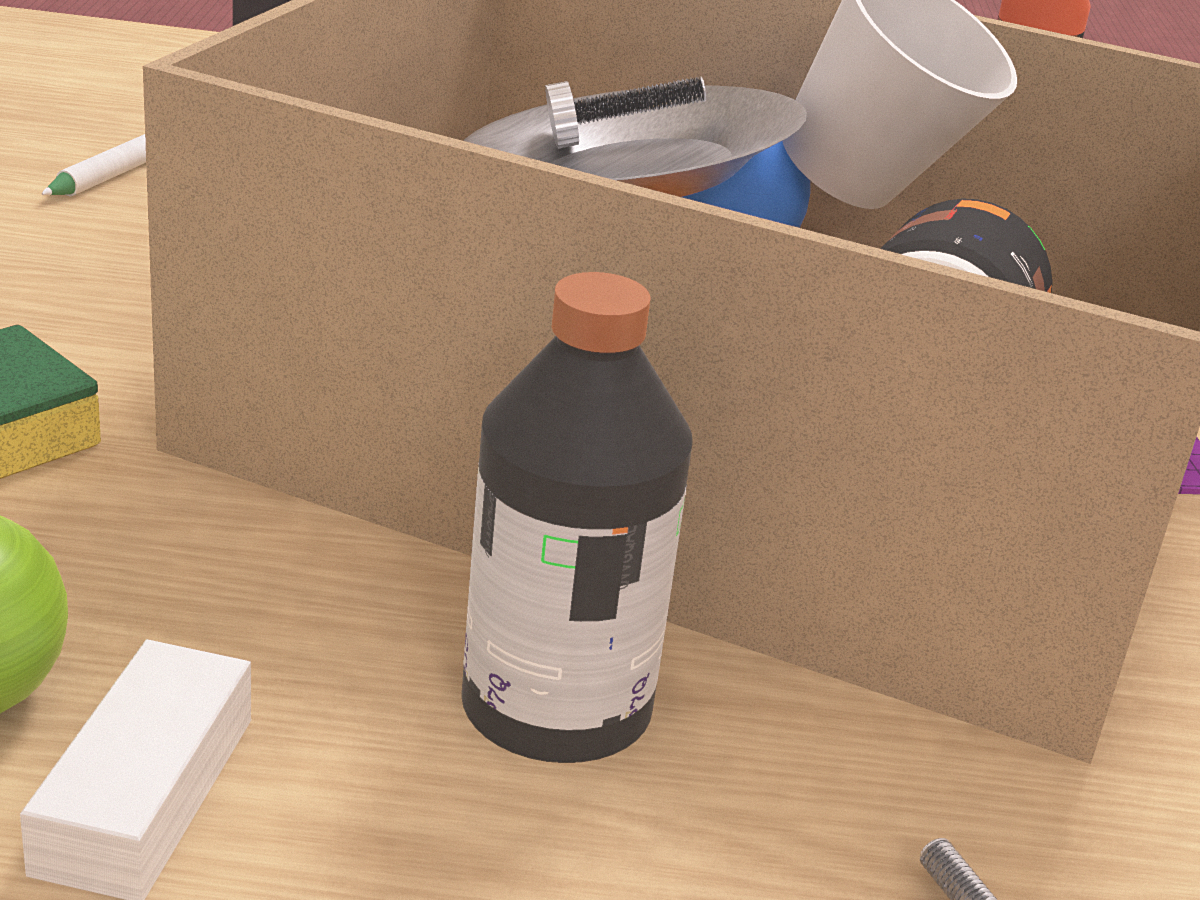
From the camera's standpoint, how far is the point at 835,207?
888 millimetres

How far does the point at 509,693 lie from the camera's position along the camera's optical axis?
59.0 centimetres

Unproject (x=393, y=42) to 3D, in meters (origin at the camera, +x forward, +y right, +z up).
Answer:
(0.821, -0.097, 0.192)

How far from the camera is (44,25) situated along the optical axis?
1184 mm

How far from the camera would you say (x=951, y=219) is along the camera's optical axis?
69.6 centimetres

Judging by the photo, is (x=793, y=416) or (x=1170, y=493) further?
(x=793, y=416)

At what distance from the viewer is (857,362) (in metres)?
0.593

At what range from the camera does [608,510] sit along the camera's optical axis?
21.54 inches

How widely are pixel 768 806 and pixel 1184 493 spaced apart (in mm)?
312

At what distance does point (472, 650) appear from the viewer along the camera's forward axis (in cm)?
60.0

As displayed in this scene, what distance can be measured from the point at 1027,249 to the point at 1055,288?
166 mm

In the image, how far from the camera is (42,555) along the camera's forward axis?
22.79 inches

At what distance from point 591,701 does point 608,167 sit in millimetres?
275

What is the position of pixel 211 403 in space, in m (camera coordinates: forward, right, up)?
(0.719, -0.160, 0.019)

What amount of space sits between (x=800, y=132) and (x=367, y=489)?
10.05 inches

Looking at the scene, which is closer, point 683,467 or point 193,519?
point 683,467
